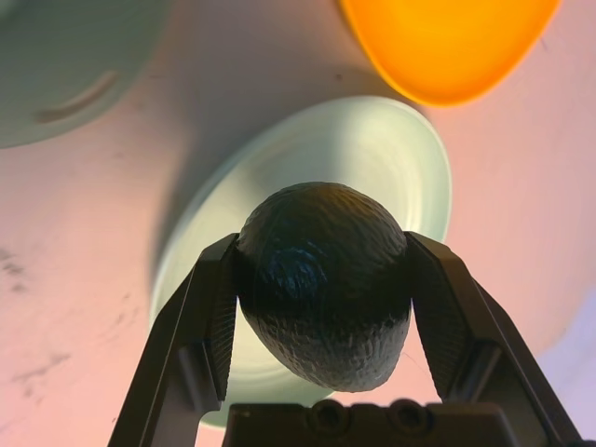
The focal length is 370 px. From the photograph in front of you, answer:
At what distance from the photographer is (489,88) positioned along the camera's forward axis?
20.6 centimetres

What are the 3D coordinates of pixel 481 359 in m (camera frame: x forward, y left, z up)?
(0.078, -0.040, -0.029)

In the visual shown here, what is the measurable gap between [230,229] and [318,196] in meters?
0.068

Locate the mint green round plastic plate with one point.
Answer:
(372, 157)

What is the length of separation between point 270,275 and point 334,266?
1.8 centimetres

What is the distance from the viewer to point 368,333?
99 millimetres

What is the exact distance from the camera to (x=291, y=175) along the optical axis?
0.169 m

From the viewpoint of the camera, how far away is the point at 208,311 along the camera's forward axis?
86mm

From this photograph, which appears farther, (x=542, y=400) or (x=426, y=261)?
(x=426, y=261)

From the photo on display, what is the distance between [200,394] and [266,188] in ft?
0.321

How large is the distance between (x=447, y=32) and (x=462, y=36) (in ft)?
0.037

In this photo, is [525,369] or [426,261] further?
[426,261]

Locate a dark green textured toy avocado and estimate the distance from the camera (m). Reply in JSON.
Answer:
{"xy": [322, 278], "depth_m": 0.094}

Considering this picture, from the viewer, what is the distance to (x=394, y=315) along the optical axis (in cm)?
10.1

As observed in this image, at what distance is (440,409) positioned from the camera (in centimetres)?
6.1

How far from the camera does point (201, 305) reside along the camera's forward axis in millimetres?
87

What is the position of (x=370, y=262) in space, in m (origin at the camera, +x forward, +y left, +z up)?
(0.098, -0.021, -0.010)

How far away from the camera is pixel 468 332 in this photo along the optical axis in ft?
0.258

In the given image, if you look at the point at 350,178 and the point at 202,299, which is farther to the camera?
the point at 350,178
